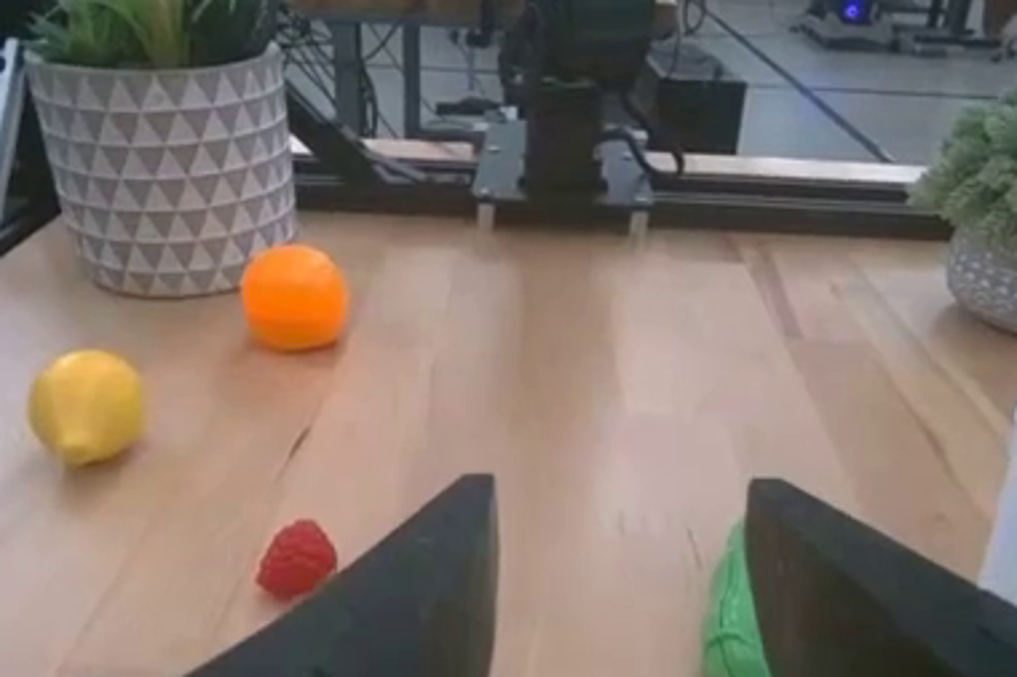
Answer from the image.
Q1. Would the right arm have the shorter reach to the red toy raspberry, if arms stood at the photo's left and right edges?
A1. No

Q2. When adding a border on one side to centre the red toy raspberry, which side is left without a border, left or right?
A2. Right

